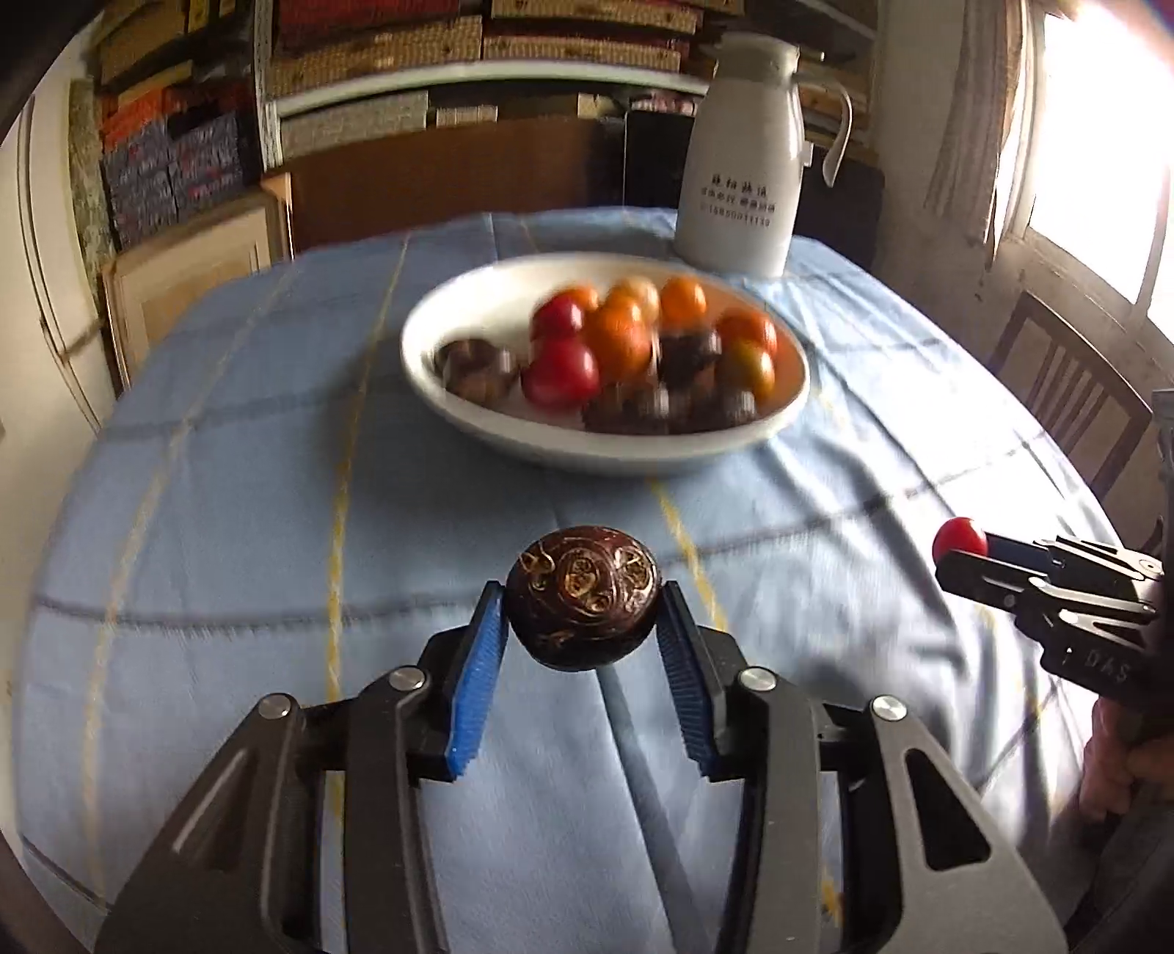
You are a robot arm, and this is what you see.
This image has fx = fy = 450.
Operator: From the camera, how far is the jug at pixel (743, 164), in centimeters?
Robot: 36.0 centimeters
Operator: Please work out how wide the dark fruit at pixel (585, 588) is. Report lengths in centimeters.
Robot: 3.9 centimeters
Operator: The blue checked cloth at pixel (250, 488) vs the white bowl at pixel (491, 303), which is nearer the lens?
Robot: the blue checked cloth
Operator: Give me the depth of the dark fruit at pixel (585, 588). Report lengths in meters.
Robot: 0.108 meters
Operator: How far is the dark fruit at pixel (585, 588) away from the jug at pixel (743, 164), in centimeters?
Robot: 46.8 centimeters
